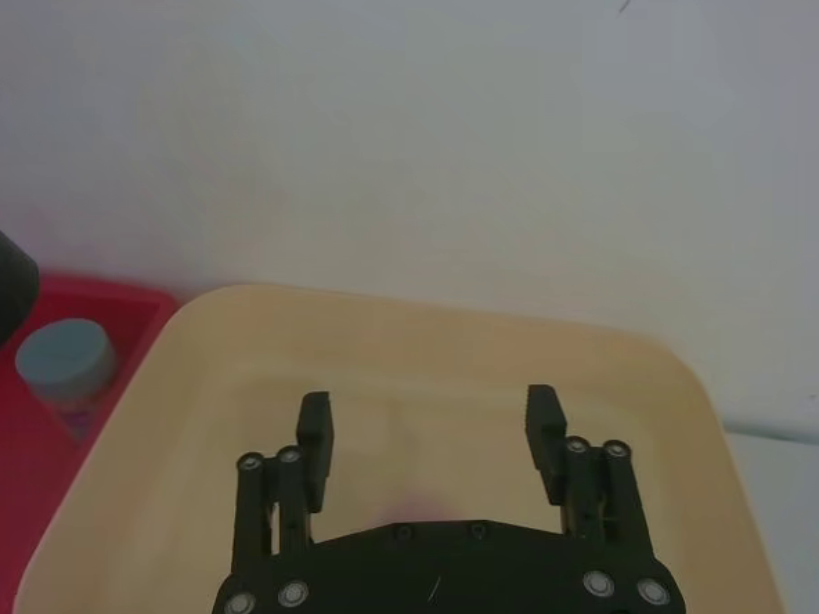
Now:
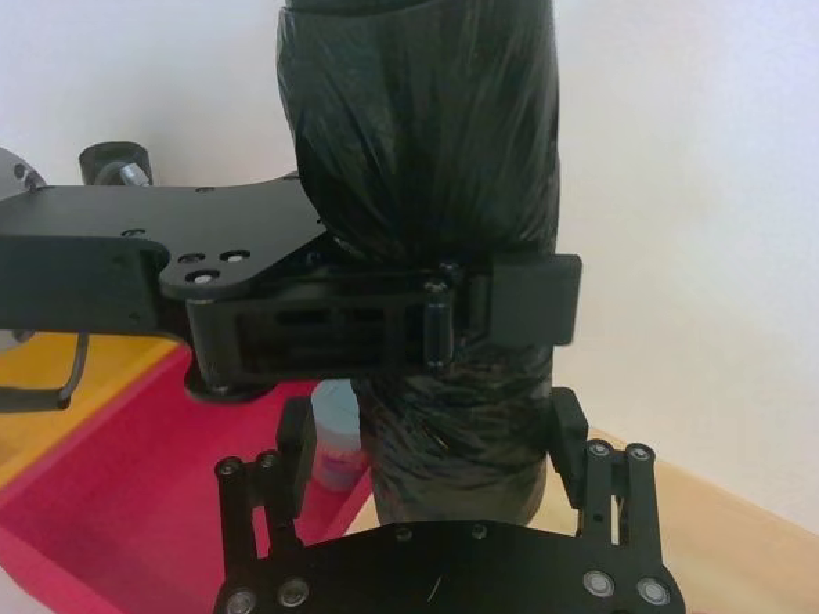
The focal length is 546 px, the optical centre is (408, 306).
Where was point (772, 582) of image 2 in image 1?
[543, 377]
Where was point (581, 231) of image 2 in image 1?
[235, 86]
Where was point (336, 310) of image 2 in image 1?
moved
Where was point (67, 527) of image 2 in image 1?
out of view
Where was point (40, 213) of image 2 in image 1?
out of view
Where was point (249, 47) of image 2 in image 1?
out of view
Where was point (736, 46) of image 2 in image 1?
out of view
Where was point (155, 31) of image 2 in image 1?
out of view
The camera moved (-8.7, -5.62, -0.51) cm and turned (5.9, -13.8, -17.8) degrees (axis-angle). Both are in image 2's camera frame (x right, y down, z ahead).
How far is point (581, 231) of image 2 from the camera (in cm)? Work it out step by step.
Same point in image 1: (235, 86)
Lens distortion: small
Without the rotation = (235, 86) rotated by (-5.9, 13.8, 17.8) degrees = (435, 134)
Parallax in x = 435 - 581 = -146 px
Pixels from centre = 435 - 408 = 27 px
Depth = (focal length × move right - pixels from centre × move ahead) / parallax = (546 × (-8.7) - 27 × (-0.51)) / (-146) = (-4750.2 - (-13.77)) / (-146) = -4736.43 / (-146) = 32.4 cm
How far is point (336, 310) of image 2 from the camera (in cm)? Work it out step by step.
Same point in image 1: it moved, so can't triangulate
Depth by eye ≈ 9.7 cm
